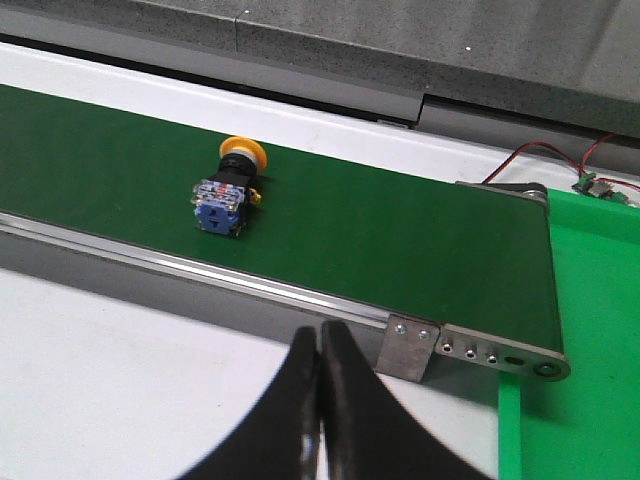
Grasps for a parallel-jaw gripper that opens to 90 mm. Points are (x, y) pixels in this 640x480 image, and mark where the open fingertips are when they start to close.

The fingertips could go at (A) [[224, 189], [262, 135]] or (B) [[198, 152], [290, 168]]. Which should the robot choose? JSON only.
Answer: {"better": "B", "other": "finger_hits_object"}

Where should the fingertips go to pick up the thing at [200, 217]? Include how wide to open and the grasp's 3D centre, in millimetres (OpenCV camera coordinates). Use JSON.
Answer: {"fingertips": [[183, 188], [280, 203]], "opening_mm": 74, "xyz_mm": [-64, -24, 371]}

